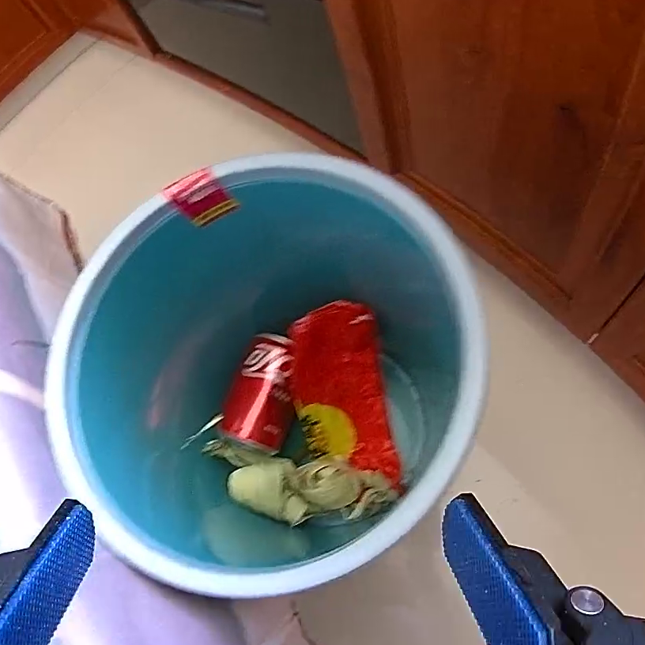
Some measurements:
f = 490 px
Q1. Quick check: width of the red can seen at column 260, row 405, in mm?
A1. It measures about 50 millimetres.

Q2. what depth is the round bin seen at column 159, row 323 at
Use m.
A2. Roughly 0.333 metres from the viewpoint.

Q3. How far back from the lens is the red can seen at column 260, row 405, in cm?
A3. Depth: 39.7 centimetres.

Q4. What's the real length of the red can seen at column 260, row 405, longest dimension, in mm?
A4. Approximately 94 millimetres.

